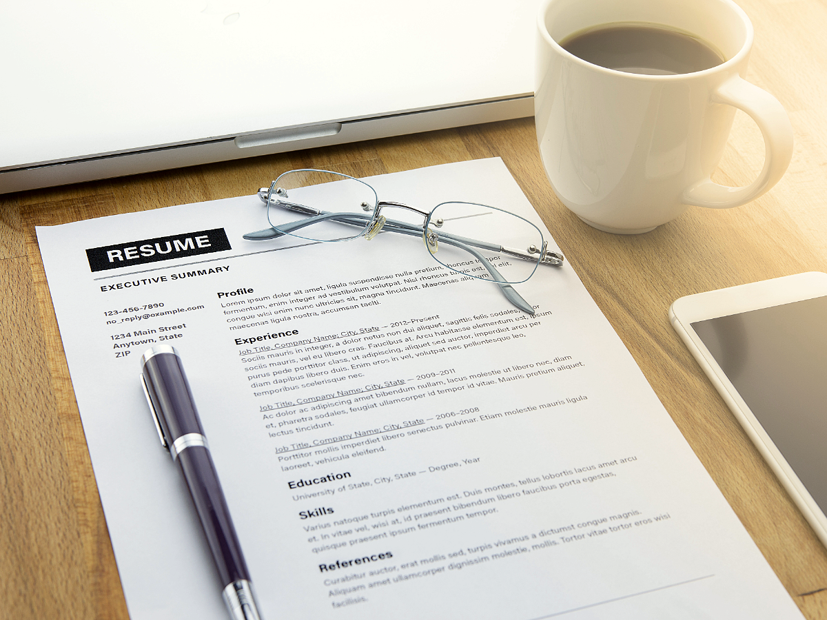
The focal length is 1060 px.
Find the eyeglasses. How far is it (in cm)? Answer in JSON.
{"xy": [435, 228], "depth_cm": 47.7}
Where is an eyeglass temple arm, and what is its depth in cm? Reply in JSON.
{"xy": [405, 231], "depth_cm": 47.7}
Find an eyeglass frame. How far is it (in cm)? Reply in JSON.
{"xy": [402, 227], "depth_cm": 47.6}
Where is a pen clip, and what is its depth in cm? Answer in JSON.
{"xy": [154, 414], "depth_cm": 40.0}
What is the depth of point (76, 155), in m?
0.468
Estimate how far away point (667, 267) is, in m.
0.471
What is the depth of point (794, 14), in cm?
60.8
